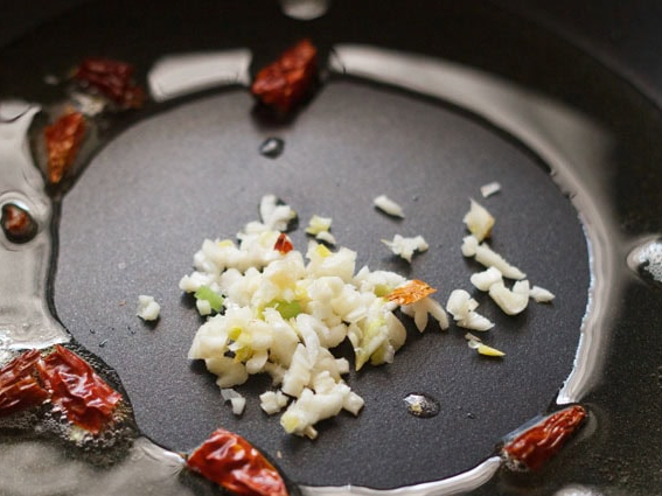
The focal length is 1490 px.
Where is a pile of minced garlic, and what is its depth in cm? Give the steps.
Pixel: (309, 314)
Opposite edges: (201, 314), (530, 297)
Span in the image = √((530 - 201)² + (314 - 297)²) = 329 px
Actual span ≈ 6.7 cm
Depth = focal length · actual span / span in the image = 1490 · 6.7 / 329 = 30.3 cm
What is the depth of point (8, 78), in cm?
35.5
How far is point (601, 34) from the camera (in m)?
0.365
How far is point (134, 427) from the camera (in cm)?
29.3
